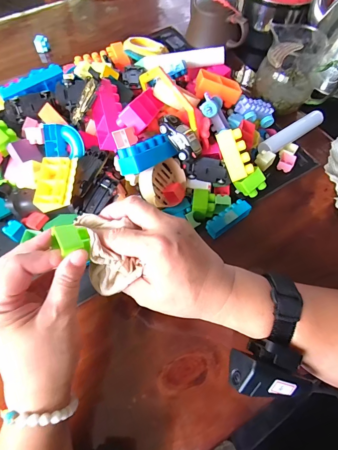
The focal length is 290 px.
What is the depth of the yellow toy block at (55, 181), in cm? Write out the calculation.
Opposite edges: (46, 157), (46, 213)
True size ≈ 6.5 cm
Size in the image = 213 − 157 = 56 px
Distance = focal length × true size / size in the image = 290 × 6.5 / 56 = 33.7 cm
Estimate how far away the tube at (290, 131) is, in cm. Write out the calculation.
Opposite edges: (259, 152), (322, 113)
True size ≈ 11.2 cm
Size in the image = √((322 − 259)² + (152 − 113)²) = 74 px
Distance = focal length × true size / size in the image = 290 × 11.2 / 74 = 43.9 cm
